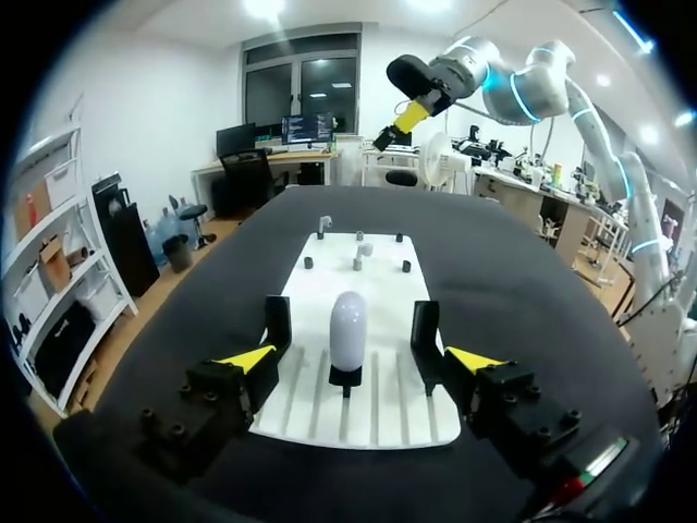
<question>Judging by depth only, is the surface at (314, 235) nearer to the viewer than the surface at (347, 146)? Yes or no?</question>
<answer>yes</answer>
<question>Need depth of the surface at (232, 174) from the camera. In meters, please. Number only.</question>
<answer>1.62</answer>
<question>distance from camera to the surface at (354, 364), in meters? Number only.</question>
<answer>0.14</answer>
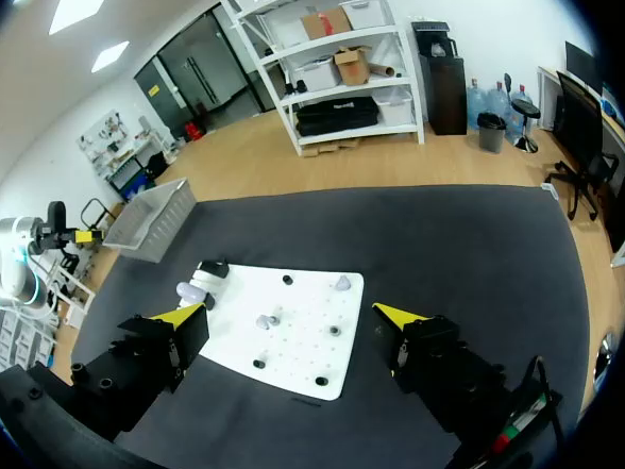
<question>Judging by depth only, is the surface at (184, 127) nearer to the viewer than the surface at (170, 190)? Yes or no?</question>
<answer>no</answer>
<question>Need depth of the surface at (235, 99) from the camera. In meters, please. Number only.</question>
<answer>3.37</answer>
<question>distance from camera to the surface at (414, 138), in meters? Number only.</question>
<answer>1.70</answer>
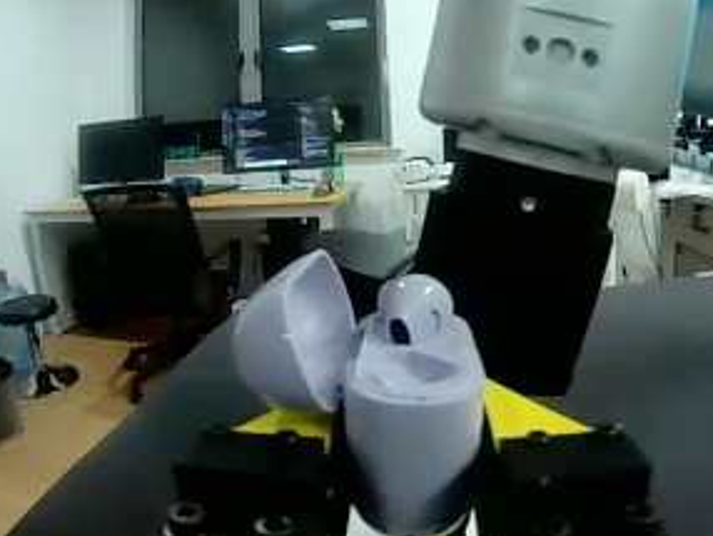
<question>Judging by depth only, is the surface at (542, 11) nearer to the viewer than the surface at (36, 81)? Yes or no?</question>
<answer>yes</answer>
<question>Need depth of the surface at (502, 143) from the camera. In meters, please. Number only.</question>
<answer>0.16</answer>
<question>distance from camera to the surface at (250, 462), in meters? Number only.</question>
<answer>0.08</answer>
